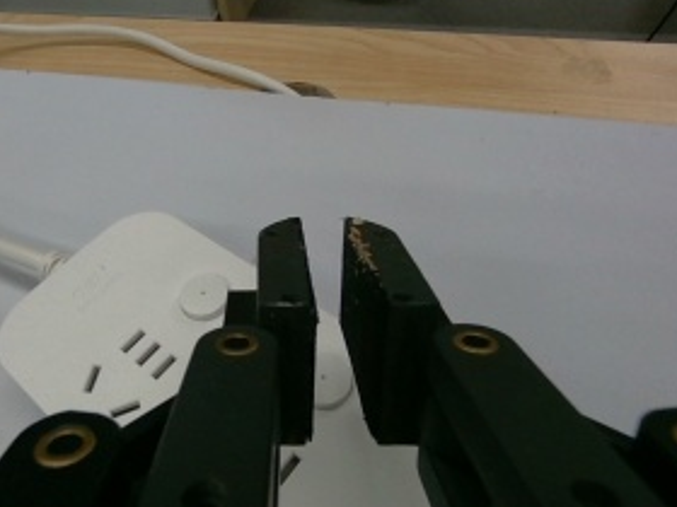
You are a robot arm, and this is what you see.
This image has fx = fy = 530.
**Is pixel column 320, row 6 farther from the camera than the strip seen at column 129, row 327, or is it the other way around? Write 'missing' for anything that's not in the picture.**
pixel column 320, row 6

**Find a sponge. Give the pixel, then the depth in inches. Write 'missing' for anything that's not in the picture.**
missing

